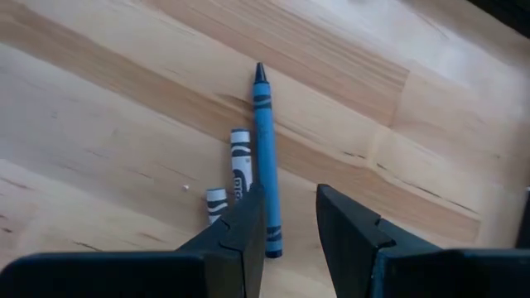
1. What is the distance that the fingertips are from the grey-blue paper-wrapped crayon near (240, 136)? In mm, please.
37 millimetres.
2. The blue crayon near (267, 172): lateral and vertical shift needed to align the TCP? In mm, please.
Left: 12 millimetres / up: 1 millimetre.
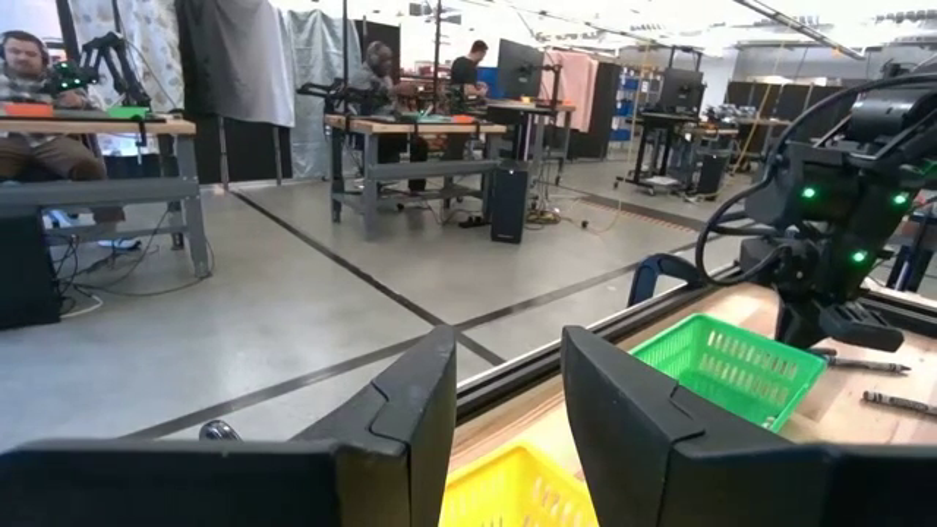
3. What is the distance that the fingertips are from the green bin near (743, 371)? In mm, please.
411 millimetres.
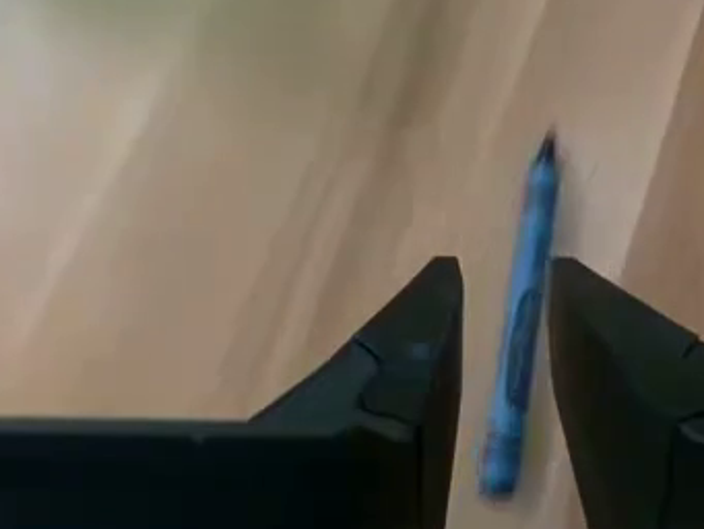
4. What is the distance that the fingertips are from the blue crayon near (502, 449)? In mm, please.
70 millimetres.
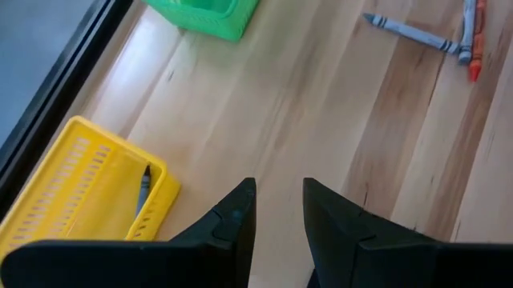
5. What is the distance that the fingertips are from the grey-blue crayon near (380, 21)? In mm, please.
231 millimetres.
